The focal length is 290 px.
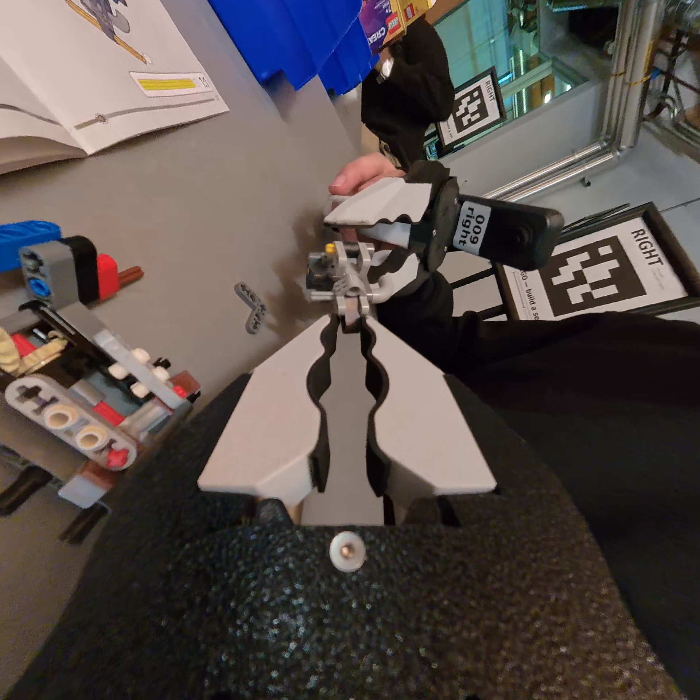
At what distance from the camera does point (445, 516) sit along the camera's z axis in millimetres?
61

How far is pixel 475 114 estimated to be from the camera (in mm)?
1439

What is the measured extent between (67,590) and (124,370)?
0.061 metres

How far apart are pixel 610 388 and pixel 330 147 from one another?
0.430m

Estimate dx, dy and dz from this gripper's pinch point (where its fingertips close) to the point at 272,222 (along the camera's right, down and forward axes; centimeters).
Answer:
(-5.8, -8.0, 6.6)

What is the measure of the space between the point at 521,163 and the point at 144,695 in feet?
14.557

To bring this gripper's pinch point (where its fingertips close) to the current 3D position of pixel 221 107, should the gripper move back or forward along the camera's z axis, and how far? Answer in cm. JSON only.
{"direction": "forward", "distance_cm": 4.4}

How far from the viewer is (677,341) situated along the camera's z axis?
12.28 inches

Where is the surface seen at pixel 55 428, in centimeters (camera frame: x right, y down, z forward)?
(-7.1, 1.9, 7.1)

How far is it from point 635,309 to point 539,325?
1.106 feet

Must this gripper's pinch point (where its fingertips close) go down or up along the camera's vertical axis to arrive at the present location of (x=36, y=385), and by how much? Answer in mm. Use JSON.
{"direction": "down", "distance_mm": 23}

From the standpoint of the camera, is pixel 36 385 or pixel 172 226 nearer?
pixel 36 385

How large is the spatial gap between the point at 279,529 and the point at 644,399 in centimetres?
37.2

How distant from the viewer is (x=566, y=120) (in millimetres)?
3037

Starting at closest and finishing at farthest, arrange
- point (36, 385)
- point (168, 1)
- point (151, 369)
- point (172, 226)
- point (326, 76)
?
point (36, 385) → point (151, 369) → point (172, 226) → point (168, 1) → point (326, 76)

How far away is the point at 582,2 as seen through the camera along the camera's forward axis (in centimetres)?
291.0

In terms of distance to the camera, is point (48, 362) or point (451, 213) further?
point (451, 213)

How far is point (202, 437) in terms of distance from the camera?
0.244 ft

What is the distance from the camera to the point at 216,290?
0.507ft

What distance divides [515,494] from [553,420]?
0.284 metres

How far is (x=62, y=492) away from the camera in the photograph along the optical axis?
2.95 inches

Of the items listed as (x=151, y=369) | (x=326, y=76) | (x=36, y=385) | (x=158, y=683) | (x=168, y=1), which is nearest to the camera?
(x=158, y=683)

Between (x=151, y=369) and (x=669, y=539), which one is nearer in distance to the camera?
(x=151, y=369)

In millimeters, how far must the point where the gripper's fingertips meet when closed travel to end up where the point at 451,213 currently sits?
169

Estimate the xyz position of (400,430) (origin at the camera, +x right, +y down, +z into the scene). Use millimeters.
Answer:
(13, 21, 77)

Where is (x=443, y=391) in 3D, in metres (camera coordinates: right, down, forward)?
(0.029, 0.013, 0.090)

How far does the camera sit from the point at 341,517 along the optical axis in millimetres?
196
